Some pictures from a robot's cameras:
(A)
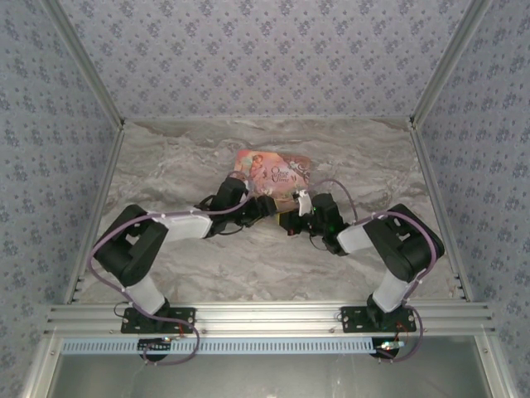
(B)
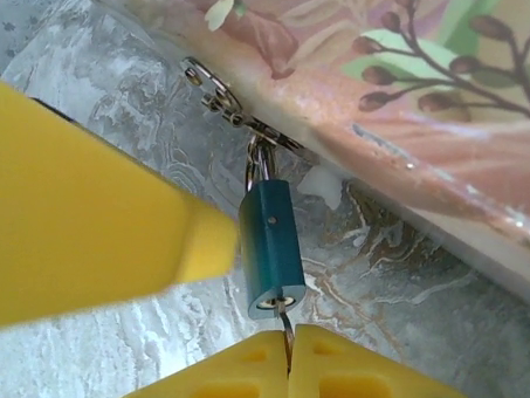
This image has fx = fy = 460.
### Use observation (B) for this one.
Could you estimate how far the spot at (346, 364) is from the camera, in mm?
75 mm

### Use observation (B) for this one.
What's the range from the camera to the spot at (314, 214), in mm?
165 mm

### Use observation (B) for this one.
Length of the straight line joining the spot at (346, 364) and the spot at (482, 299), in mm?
61 mm

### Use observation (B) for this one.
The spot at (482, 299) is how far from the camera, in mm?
118 mm

